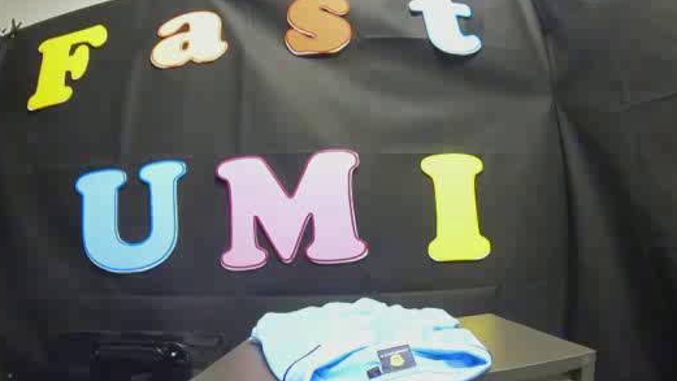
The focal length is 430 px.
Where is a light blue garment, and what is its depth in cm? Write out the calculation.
Position in the image: (326, 341)
Edges: (269, 365), (475, 336)
Apparent span = √((475 − 269)² + (365 − 336)²) = 208 px
Physical span ≈ 21.7 cm
Distance = focal length × physical span ÷ apparent span = 430 × 21.7 ÷ 208 = 44.9 cm
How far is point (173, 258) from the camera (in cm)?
102.3
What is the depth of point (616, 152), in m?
0.861
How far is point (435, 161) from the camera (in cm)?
103.2
